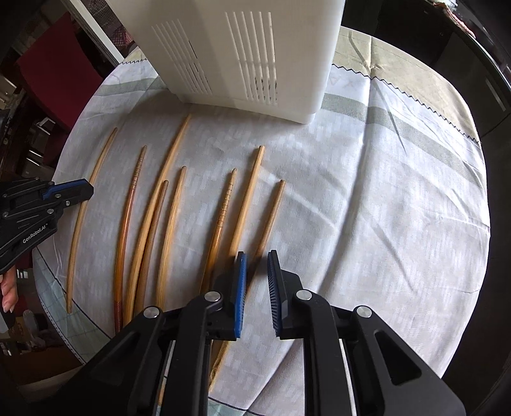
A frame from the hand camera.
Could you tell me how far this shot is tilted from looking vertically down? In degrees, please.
Around 13 degrees
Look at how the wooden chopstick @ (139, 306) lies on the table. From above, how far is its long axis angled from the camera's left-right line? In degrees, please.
Around 74 degrees
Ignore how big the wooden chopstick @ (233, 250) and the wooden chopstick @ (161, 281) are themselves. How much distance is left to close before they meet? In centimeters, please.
Around 4.4cm
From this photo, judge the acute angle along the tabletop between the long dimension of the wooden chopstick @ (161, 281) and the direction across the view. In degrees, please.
Around 79 degrees
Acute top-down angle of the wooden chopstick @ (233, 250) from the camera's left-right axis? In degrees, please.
Around 75 degrees
